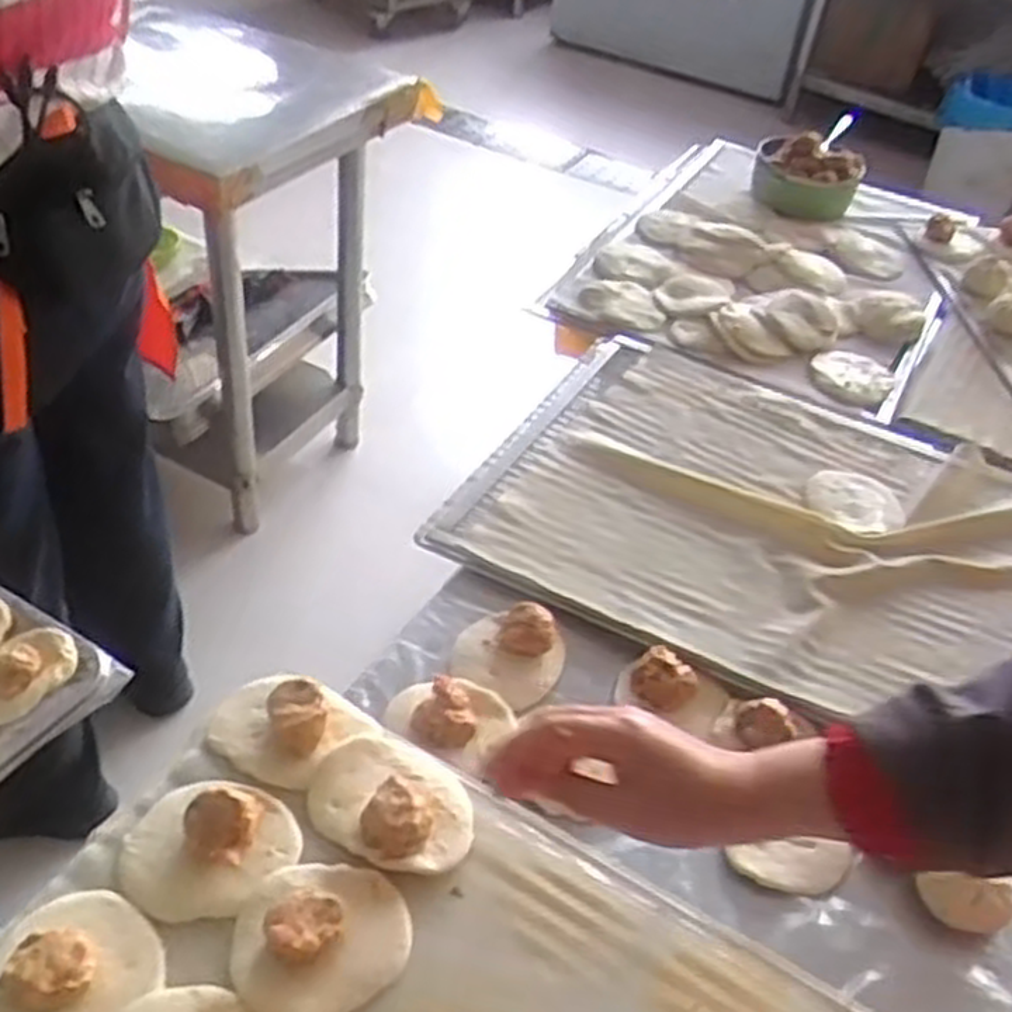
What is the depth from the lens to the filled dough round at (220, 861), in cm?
61.1
